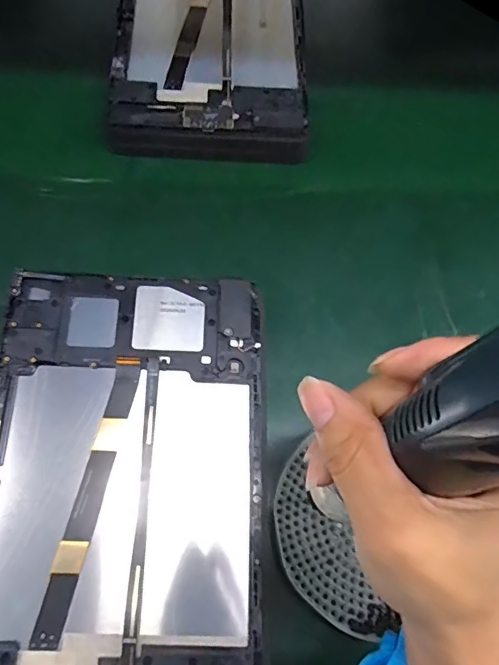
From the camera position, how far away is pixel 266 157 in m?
0.370

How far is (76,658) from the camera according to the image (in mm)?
222

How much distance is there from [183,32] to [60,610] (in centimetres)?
41.4

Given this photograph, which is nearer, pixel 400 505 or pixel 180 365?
pixel 400 505

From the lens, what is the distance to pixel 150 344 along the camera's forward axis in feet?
0.928

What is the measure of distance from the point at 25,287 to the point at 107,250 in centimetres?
5.8

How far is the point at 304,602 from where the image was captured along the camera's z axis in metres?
0.261

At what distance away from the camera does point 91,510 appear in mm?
248

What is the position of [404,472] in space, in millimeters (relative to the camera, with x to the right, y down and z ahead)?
(48, 44, 157)

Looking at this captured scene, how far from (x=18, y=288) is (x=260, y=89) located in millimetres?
234

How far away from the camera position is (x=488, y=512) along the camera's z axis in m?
0.155

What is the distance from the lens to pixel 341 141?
0.390 m

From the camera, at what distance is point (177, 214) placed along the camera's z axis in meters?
0.343

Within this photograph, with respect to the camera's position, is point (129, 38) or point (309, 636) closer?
point (309, 636)

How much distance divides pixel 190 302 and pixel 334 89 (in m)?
0.234

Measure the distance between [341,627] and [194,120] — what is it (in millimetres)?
337

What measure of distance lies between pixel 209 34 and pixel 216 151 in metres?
0.115

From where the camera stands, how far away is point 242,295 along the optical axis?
297 millimetres

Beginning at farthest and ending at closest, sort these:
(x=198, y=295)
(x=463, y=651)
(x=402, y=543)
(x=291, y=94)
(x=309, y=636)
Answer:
(x=291, y=94) > (x=198, y=295) > (x=309, y=636) > (x=463, y=651) > (x=402, y=543)

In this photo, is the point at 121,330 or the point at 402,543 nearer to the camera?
the point at 402,543

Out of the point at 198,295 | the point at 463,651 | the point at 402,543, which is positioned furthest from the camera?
the point at 198,295

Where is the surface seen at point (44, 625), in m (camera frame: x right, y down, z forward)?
(-0.099, 0.142, 0.227)

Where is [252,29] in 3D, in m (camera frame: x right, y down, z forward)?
(0.001, -0.247, 0.408)
